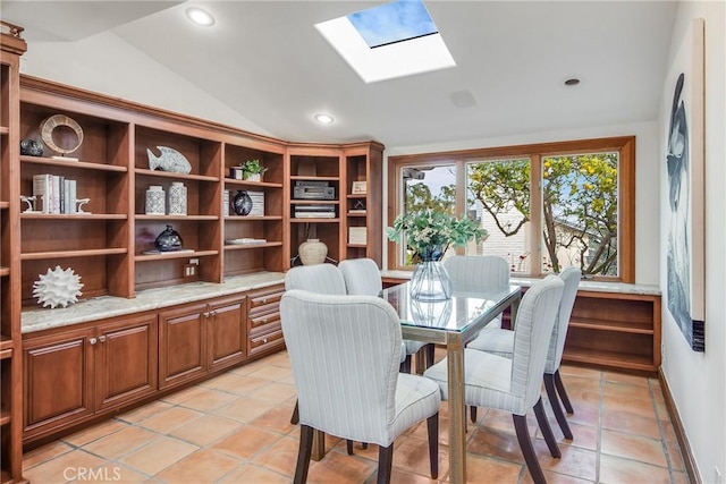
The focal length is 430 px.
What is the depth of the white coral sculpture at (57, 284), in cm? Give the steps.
Edges: (32, 286), (83, 286)
Actual size ≈ 33.0 cm
Size in pixels = 83 − 32 = 51 px
Distance = focal length × actual size ÷ size in pixels = 430 × 33.0 ÷ 51 = 278.2 cm
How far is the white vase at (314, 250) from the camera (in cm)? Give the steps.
Edges: (298, 252), (328, 252)
Actual size ≈ 33.0 cm
Size in pixels = 328 − 298 = 30 px
Distance = focal length × actual size ÷ size in pixels = 430 × 33.0 ÷ 30 = 473.0 cm
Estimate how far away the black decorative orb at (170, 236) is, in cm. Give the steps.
Edges: (154, 241), (183, 241)
Actual size ≈ 23.9 cm
Size in pixels = 183 − 154 = 29 px
Distance = focal length × actual size ÷ size in pixels = 430 × 23.9 ÷ 29 = 354.4 cm
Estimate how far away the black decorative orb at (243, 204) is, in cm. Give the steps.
Edges: (242, 190), (242, 216)
Actual size ≈ 26.2 cm
Size in pixels = 216 − 190 = 26 px
Distance = focal length × actual size ÷ size in pixels = 430 × 26.2 ÷ 26 = 433.3 cm
